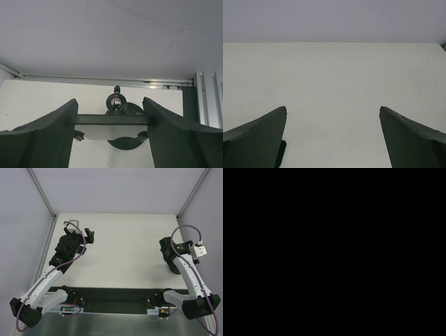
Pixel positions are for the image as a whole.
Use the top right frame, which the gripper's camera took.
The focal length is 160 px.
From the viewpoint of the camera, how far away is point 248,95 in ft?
1.520

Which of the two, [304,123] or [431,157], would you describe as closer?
[431,157]

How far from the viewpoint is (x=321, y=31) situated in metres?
0.625

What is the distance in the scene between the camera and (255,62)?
1.774 feet

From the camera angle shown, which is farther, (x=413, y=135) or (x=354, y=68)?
(x=354, y=68)

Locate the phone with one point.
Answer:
(280, 154)

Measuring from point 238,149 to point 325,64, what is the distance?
1.739 ft

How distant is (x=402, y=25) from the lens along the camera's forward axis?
2.246 ft

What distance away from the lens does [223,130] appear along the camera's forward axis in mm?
393

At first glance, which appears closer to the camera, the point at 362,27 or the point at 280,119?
the point at 280,119

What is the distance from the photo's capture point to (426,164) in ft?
0.235

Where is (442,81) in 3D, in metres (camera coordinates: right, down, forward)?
(0.450, -0.011, 0.654)

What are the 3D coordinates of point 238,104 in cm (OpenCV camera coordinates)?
(-27.3, 5.9, 44.1)

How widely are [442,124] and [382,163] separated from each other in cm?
27.3

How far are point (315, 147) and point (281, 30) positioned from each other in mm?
425

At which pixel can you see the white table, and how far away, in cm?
[337,73], 57.7 cm

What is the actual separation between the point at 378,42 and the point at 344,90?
333 millimetres

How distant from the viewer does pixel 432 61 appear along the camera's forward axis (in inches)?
28.55

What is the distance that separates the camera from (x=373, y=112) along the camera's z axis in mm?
505
